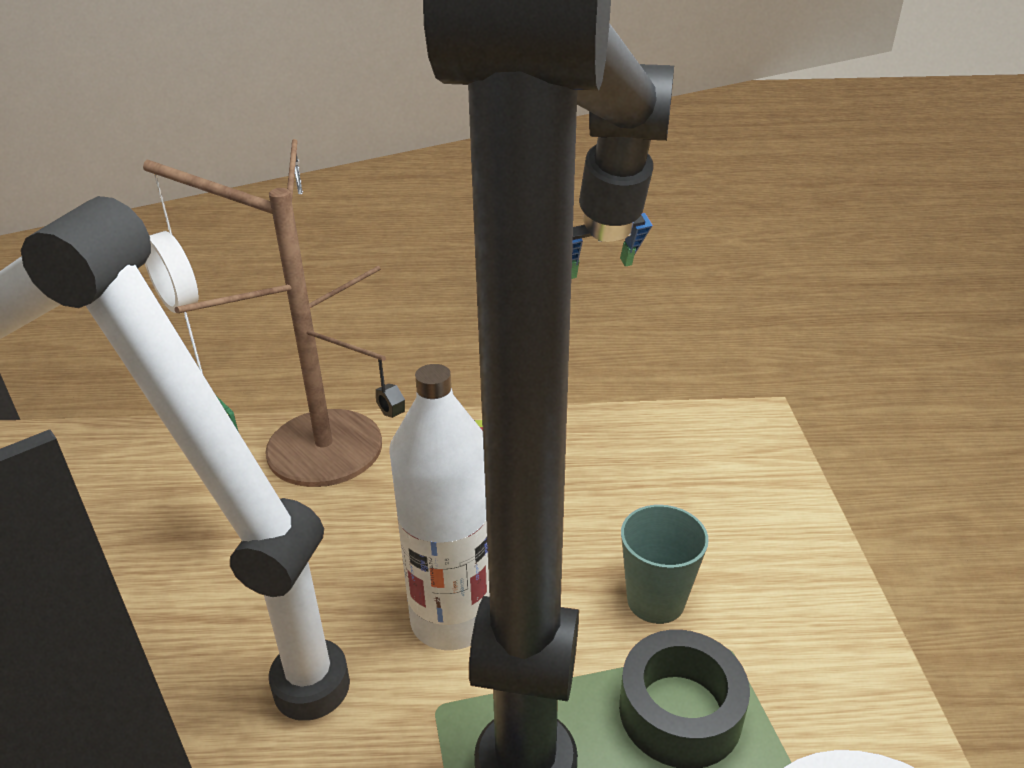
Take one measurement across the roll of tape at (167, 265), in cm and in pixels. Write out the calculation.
True size: about 8.4 cm
Opposite edges: (154, 234), (184, 304)
Apparent size = sqrt((184 - 154)^2 + (304 - 234)^2) = 76 px
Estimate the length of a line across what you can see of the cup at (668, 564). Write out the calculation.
True size: about 7.4 cm
Opposite edges: (624, 564), (700, 564)
Apparent size = 700 - 624 = 76 px
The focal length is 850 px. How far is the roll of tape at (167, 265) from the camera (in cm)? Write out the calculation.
Depth = focal length * true size / apparent size = 850 * 8.4 / 76 = 93.9 cm
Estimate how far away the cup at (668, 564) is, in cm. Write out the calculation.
Depth = focal length * true size / apparent size = 850 * 7.4 / 76 = 82.8 cm
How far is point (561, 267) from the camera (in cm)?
44.2
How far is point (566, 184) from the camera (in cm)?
41.8
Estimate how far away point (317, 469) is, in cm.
107.4
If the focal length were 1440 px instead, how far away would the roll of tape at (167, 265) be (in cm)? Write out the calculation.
Depth = focal length * true size / apparent size = 1440 * 8.4 / 76 = 159.2 cm
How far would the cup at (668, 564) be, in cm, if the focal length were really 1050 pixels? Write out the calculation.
Depth = focal length * true size / apparent size = 1050 * 7.4 / 76 = 102.2 cm
